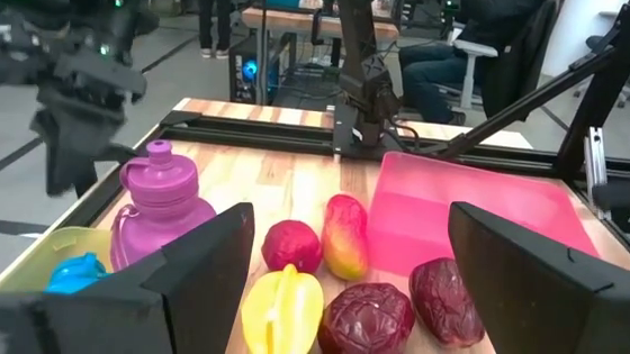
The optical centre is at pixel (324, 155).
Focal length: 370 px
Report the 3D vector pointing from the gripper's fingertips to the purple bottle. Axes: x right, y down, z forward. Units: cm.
-11.9, 1.9, 14.3
